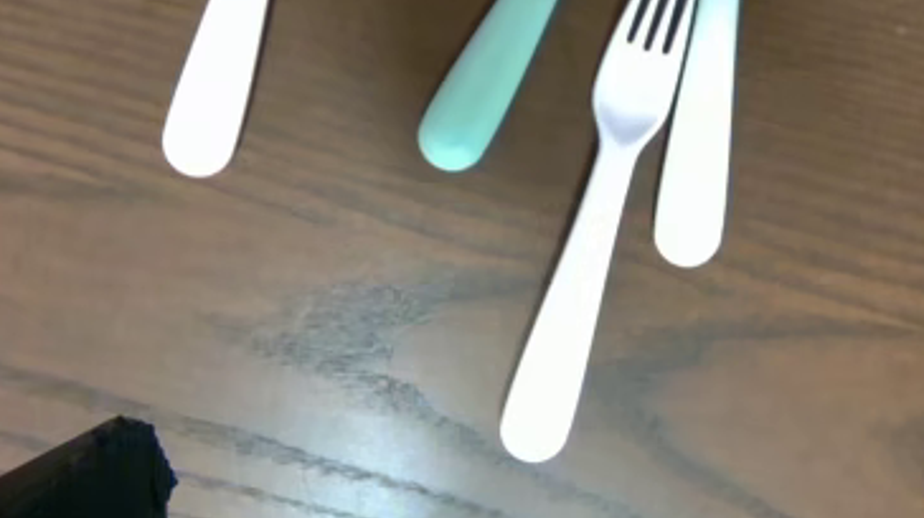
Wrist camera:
* **the fork at (633,92) offset from gripper (L/R):** right: 3.0 centimeters
* **fingertip plane to the fork at (633,92):** 18.0 centimeters
